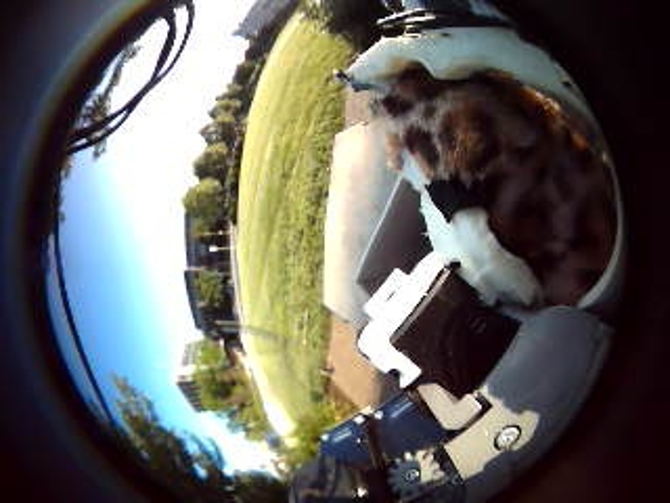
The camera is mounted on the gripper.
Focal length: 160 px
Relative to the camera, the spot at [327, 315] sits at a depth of 5 feet.
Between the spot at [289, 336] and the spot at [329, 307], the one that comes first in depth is the spot at [329, 307].
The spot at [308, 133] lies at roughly 5 feet from the camera.
